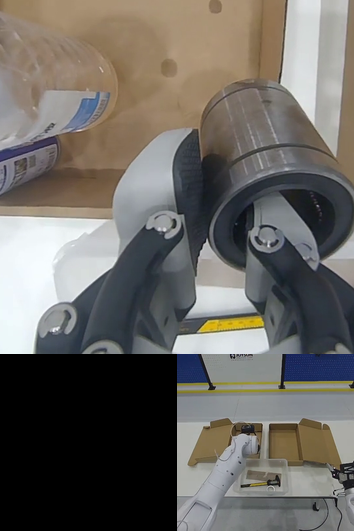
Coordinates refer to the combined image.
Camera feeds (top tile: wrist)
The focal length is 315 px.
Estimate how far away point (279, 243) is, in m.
0.093
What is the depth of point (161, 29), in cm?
23.5
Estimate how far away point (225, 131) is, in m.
0.138
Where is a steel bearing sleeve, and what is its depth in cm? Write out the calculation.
Location: (271, 164)
Endpoints: (203, 181), (336, 160)
Size in pixels = sqrt((336 - 203)^2 + (181 - 160)^2) = 135 px
Physical size ≈ 5.2 cm
Depth = focal length * physical size / size in pixels = 315 * 5.2 / 135 = 12.1 cm
